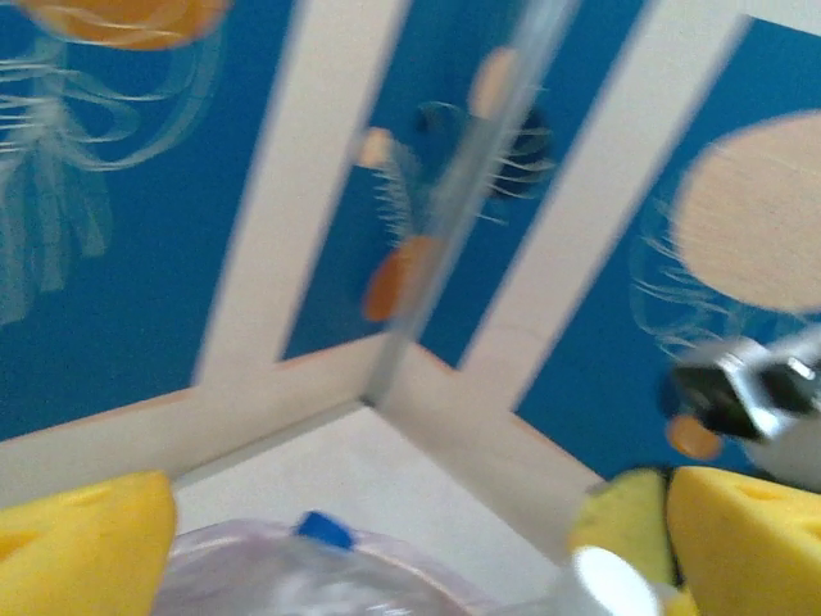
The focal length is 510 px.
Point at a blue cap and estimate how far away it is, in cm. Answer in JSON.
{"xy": [321, 526], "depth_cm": 24.6}
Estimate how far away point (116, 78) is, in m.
0.345
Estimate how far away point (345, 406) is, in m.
0.891
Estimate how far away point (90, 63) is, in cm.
32.9
